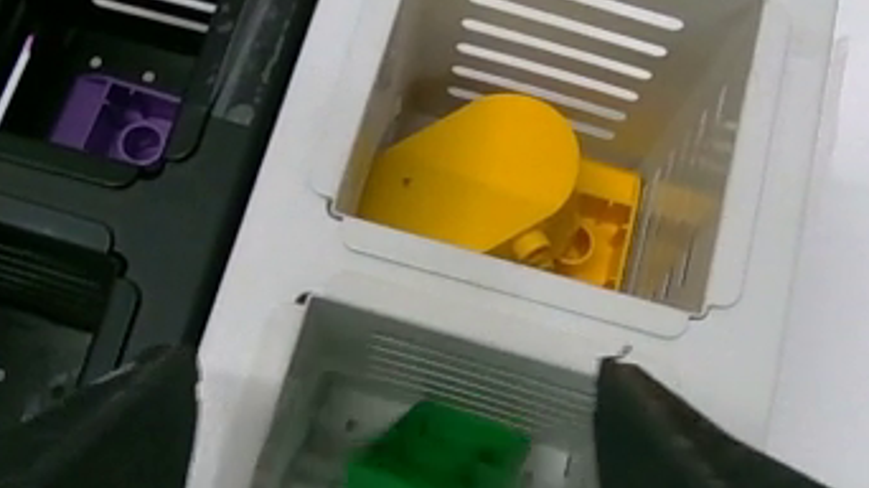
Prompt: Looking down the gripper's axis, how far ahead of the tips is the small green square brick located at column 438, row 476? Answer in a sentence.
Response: The approach depth from the fingertips to the small green square brick located at column 438, row 476 is about 38 mm.

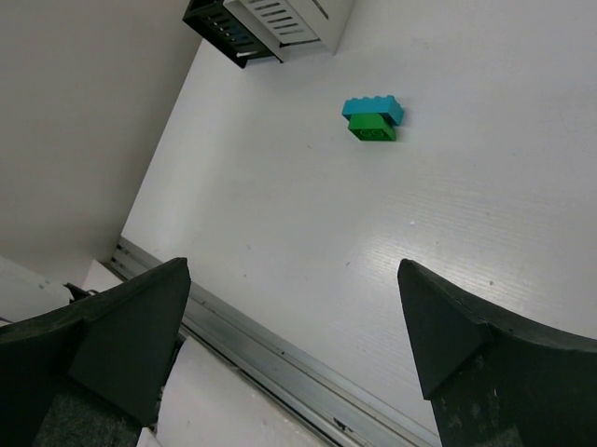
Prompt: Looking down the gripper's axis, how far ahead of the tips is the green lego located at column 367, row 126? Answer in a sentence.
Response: The approach depth from the fingertips to the green lego located at column 367, row 126 is about 258 mm.

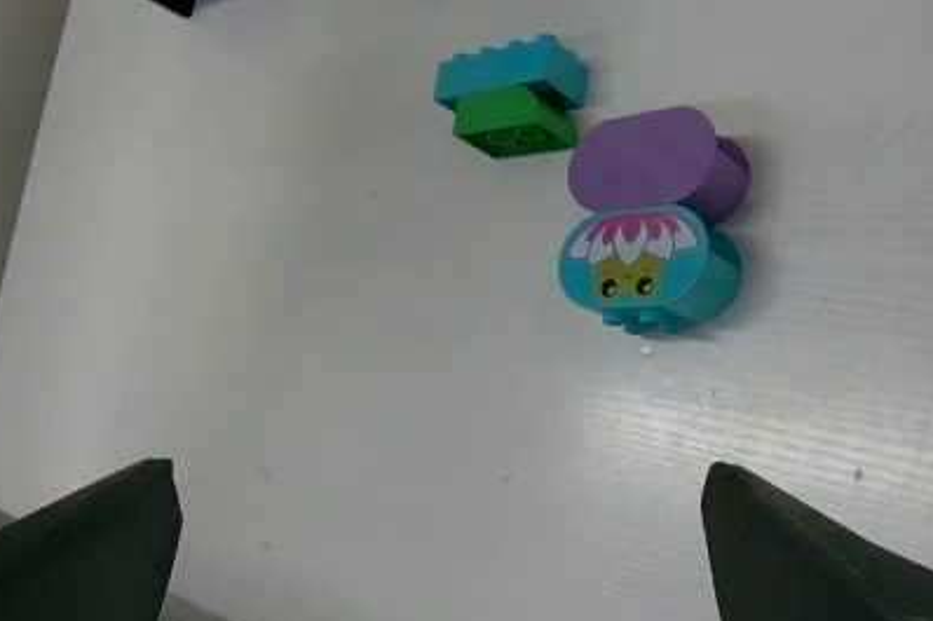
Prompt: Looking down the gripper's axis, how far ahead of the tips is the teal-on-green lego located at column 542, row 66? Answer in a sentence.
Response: The approach depth from the fingertips to the teal-on-green lego located at column 542, row 66 is about 265 mm.

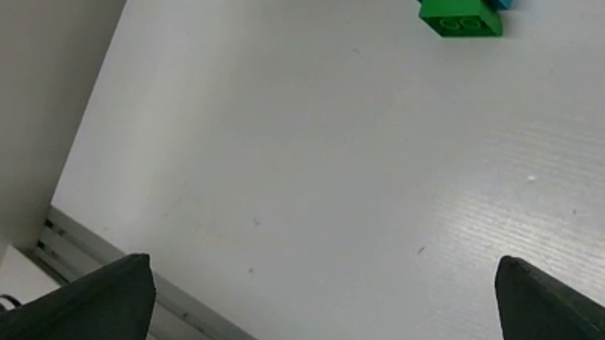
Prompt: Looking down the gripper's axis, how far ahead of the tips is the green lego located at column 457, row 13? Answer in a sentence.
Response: The approach depth from the fingertips to the green lego located at column 457, row 13 is about 251 mm.

